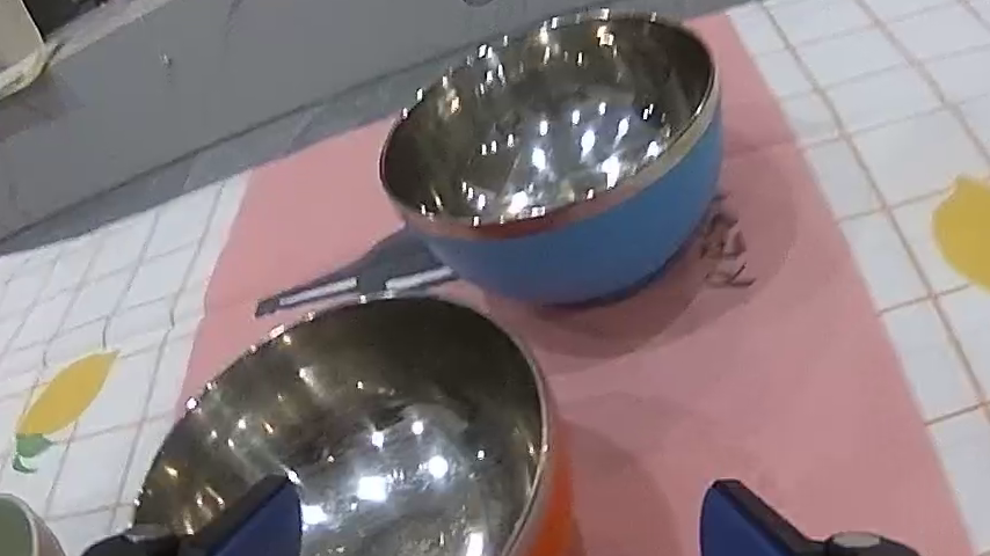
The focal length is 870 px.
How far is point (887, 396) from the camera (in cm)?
24.5
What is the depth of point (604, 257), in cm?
27.5
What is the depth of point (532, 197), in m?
0.33
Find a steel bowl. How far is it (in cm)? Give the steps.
Location: (559, 162)
Endpoints: (388, 193), (721, 133)
Span in pixels = √((721 - 388)² + (193 - 133)²) = 338 px
Actual span ≈ 11.8 cm
Depth = focal length × actual span / span in pixels = 870 × 11.8 / 338 = 30.4 cm
